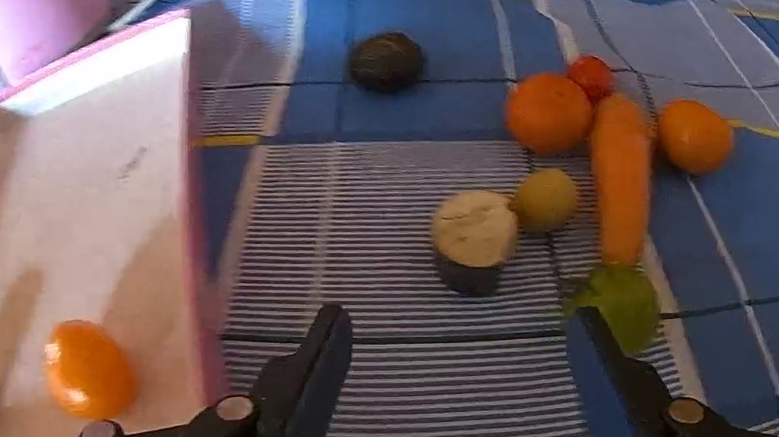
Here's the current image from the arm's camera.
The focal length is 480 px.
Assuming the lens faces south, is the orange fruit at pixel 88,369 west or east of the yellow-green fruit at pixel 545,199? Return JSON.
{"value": "east"}
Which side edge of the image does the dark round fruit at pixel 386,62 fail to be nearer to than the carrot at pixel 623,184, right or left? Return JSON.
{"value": "right"}
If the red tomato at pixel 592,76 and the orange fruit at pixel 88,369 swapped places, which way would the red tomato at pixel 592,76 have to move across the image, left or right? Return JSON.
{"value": "left"}
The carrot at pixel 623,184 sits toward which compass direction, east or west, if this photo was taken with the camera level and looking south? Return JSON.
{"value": "west"}
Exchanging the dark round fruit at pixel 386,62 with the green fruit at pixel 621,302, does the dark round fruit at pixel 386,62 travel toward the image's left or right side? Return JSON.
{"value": "right"}
